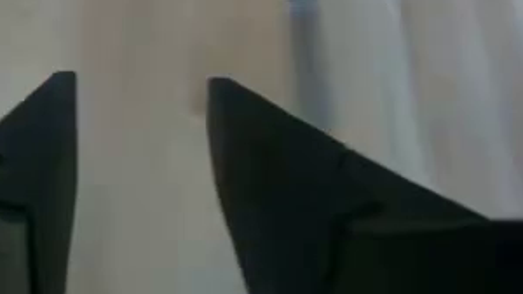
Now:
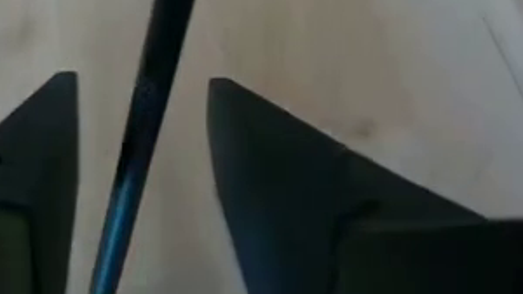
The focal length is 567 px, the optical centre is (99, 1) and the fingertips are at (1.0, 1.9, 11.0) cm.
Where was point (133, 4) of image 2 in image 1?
out of view
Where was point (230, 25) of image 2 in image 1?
[213, 21]
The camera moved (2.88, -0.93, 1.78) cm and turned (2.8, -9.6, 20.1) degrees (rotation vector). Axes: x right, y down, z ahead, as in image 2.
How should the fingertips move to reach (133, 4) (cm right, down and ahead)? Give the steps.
Match in image 1: out of view, so can't triangulate
Estimated depth: about 16.0 cm
Right of the camera = (x - centre x) * depth / focal length = (133 - 99) * 16.0 / 567 = 1.0 cm
Down from the camera = (y - centre y) * depth / focal length = (4 - 1) * 16.0 / 567 = 0.1 cm
From the fingertips = (right, down, depth) - fingertips = (1.0, 0.1, 16.0) - (1.0, 1.9, 11.0) = (0.0, -1.8, 5.0) cm
Between the fingers? no
